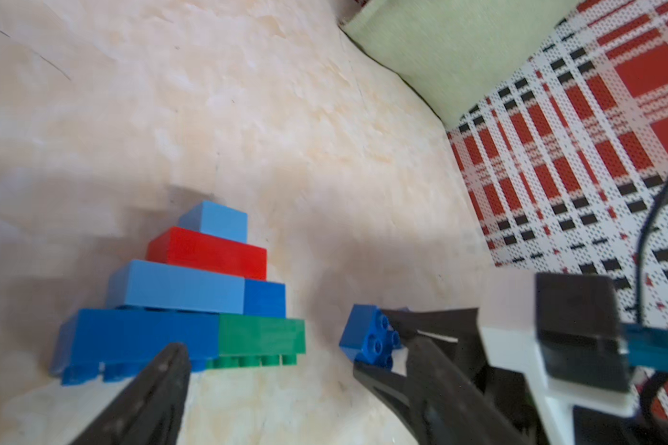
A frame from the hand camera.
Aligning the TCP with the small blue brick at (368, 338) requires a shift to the right.
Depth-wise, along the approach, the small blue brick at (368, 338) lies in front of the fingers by 8.4 cm.
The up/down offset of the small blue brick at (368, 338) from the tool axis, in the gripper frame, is 10.0 cm down.
